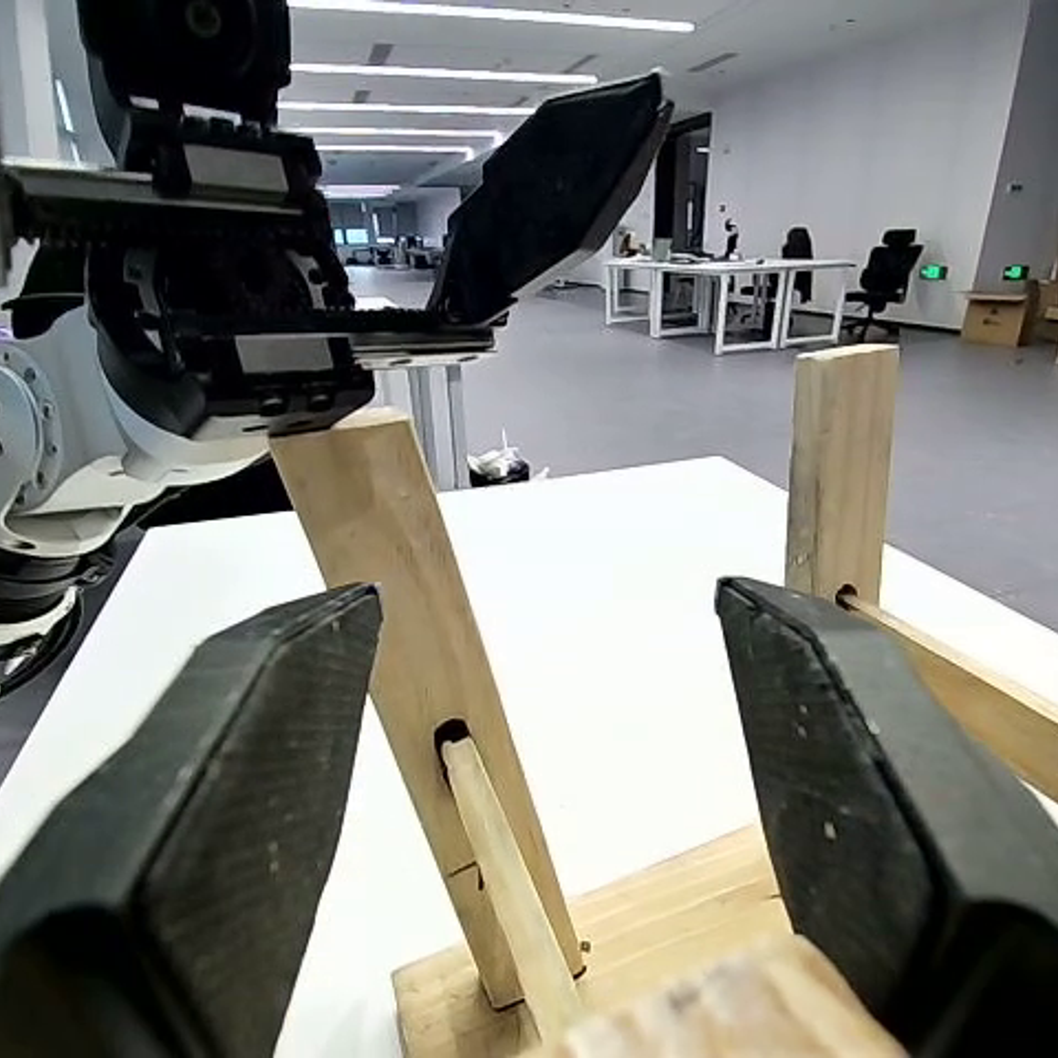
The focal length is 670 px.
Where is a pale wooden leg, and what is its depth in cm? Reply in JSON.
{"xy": [358, 474], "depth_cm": 17.7}
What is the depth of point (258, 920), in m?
0.065
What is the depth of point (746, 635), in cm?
8.9
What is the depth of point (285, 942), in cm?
7.1
